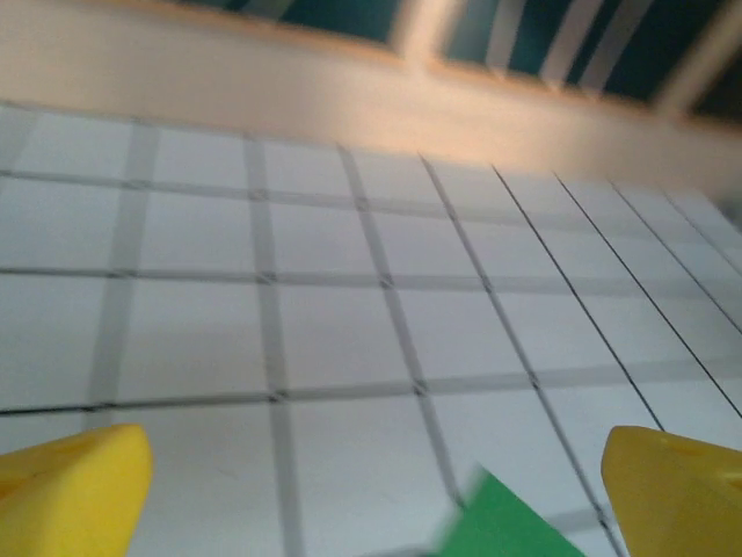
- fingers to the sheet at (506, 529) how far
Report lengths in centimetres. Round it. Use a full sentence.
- The straight-line distance between the gripper tips and the sheet at (506, 529) is 23 centimetres.
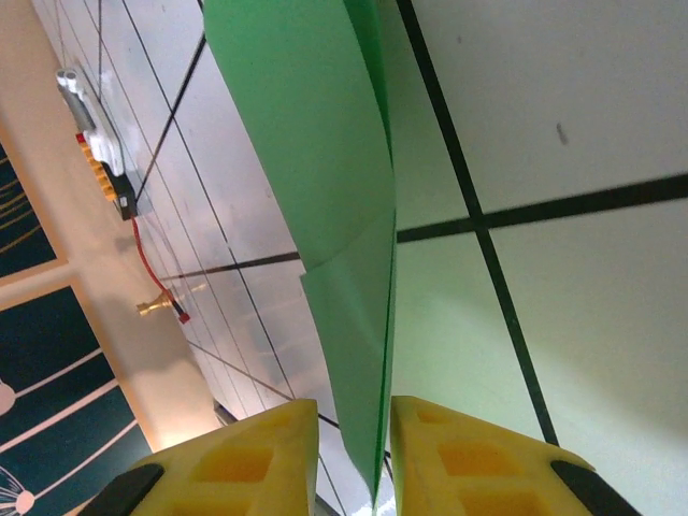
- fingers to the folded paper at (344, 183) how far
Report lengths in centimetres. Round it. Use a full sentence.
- The straight-line distance between the gripper tips and the folded paper at (344, 183) is 7 centimetres.
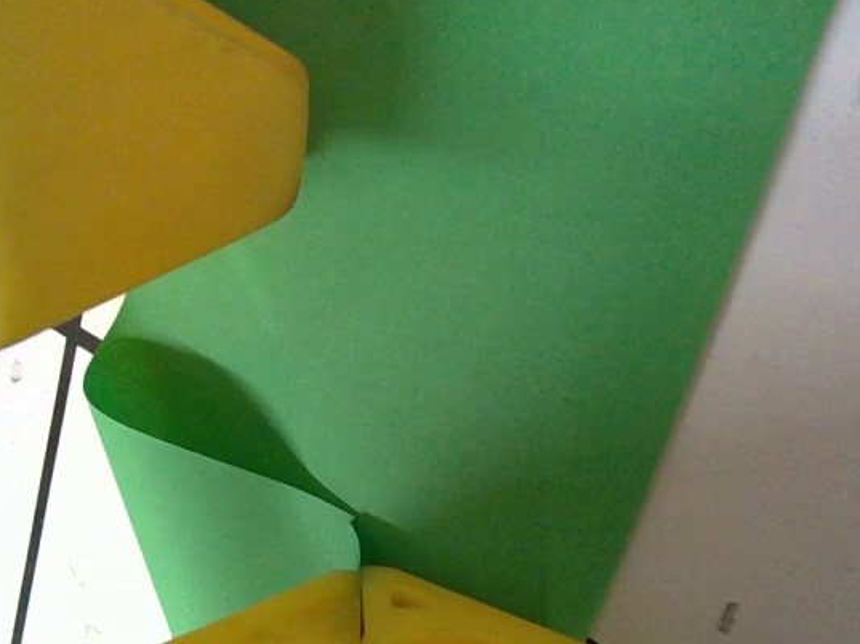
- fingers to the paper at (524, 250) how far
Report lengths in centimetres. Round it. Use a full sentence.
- The straight-line distance between the gripper tips and the paper at (524, 250) is 5 centimetres.
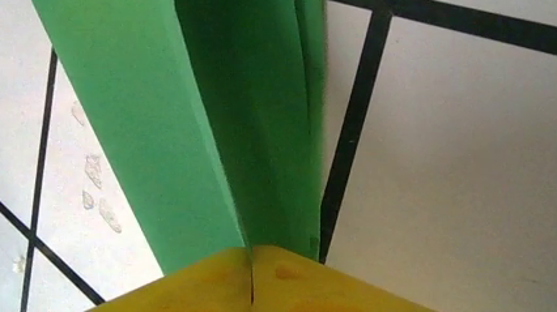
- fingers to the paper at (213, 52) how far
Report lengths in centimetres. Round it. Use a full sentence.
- The straight-line distance between the gripper tips and the paper at (213, 52) is 4 centimetres.
